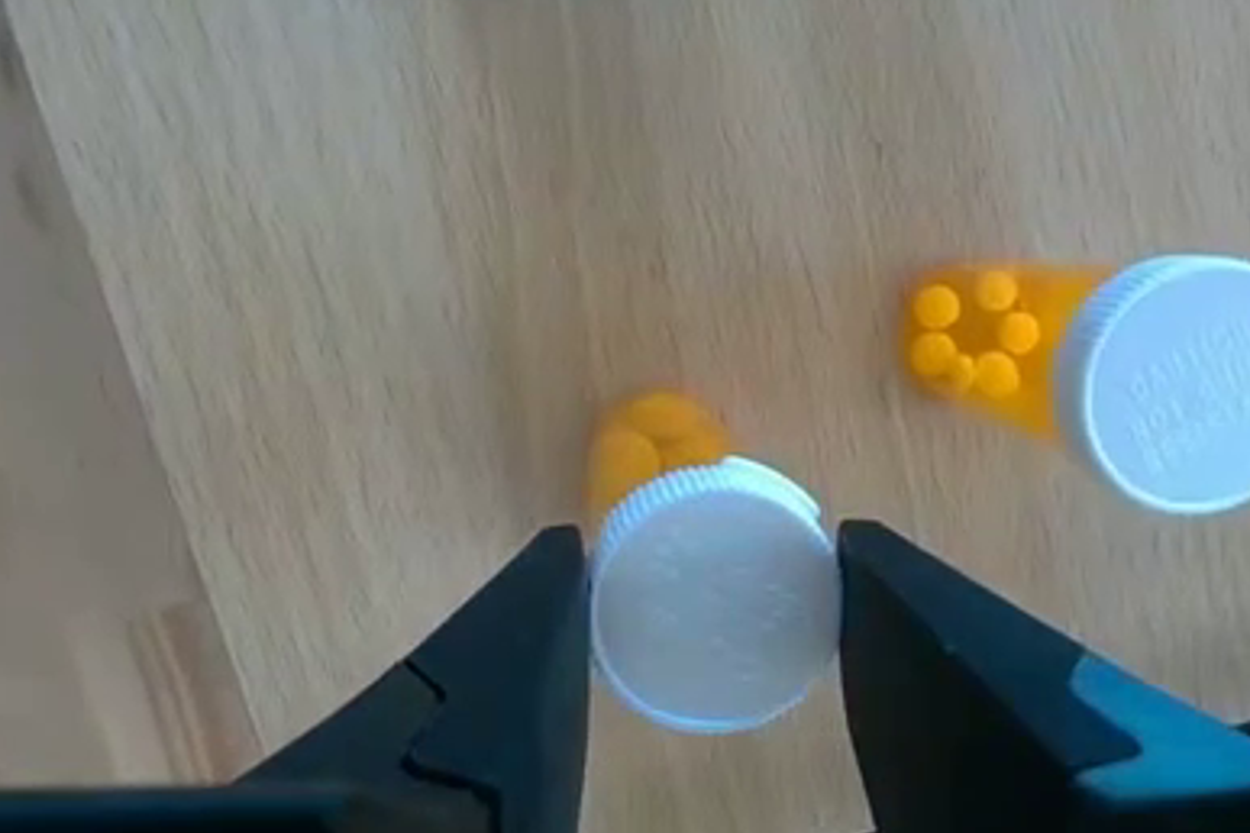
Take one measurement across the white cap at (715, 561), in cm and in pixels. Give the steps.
Actual size ~ 2.6 cm
Edges: (715, 466), (715, 731)
Size in pixels = 731 - 466 = 265 px
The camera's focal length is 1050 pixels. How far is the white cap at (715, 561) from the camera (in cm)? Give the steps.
Distance = focal length * actual size / size in pixels = 1050 * 2.6 / 265 = 10.3 cm
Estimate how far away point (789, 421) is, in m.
0.165
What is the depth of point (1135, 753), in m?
0.061
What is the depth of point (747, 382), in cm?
16.4
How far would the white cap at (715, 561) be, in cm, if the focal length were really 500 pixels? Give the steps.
Distance = focal length * actual size / size in pixels = 500 * 2.6 / 265 = 4.9 cm
